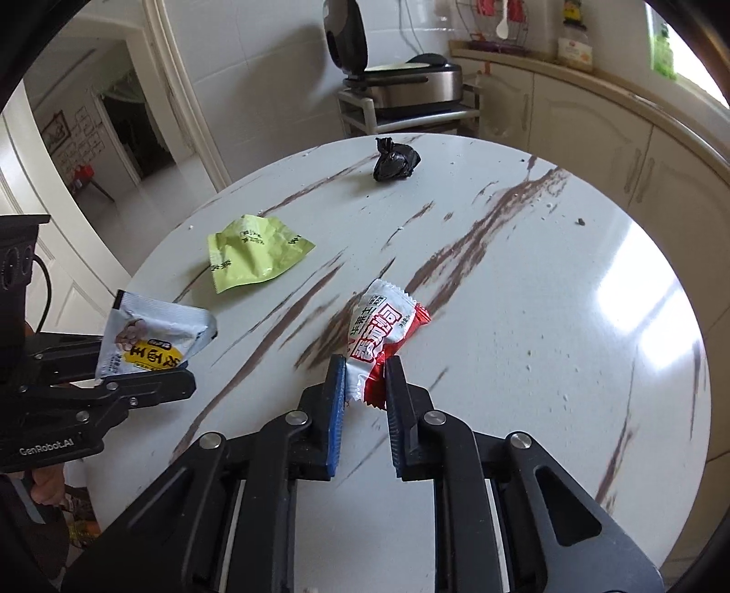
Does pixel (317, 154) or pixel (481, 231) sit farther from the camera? pixel (317, 154)
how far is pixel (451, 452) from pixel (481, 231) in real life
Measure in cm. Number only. 16.9
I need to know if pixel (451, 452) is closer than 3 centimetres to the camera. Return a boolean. false
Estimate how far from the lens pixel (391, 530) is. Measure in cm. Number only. 8.9
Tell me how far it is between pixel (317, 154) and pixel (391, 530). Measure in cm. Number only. 38.5
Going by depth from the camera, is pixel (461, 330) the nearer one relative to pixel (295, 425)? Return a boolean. false
